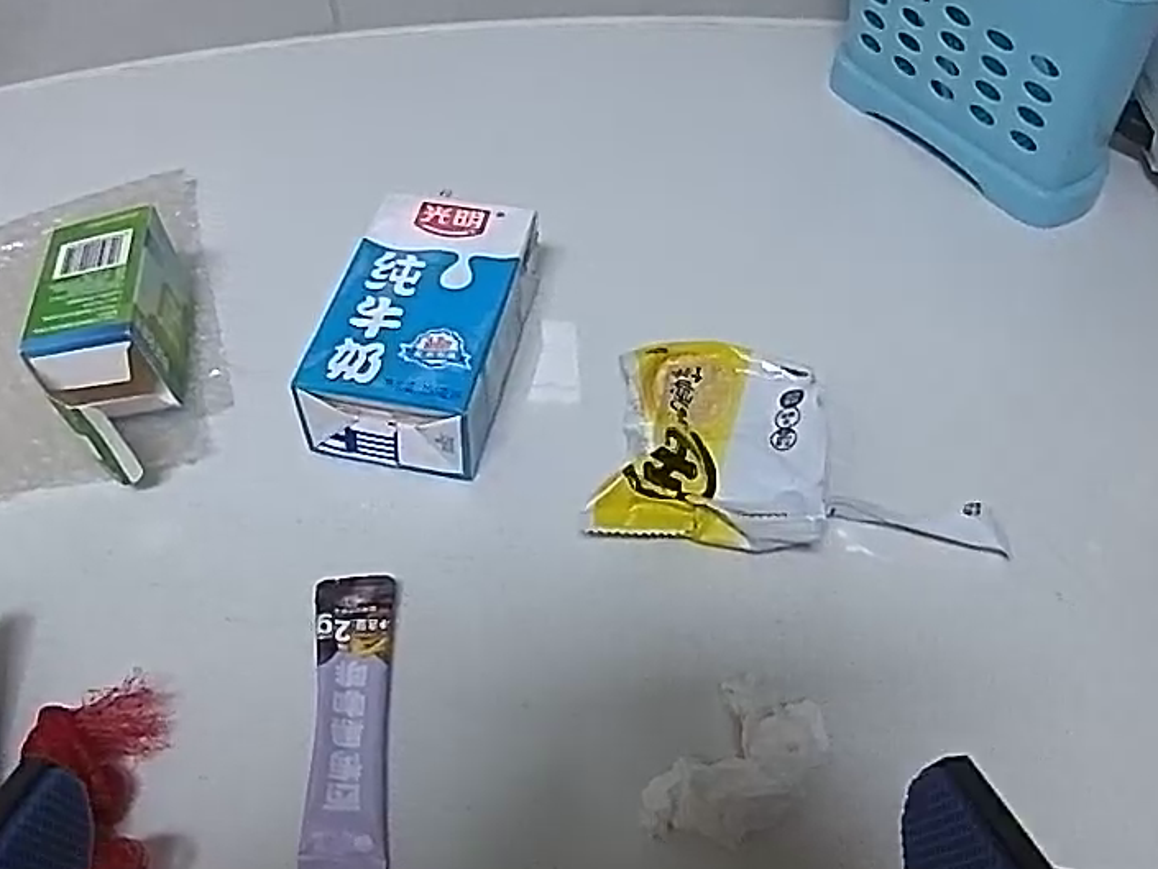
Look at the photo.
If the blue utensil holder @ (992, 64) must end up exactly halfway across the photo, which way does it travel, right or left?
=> left
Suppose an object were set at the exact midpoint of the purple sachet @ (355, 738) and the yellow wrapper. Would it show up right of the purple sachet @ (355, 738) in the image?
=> yes
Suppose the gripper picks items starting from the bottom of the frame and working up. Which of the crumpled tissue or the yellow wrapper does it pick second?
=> the yellow wrapper
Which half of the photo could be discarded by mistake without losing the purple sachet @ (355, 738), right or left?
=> right
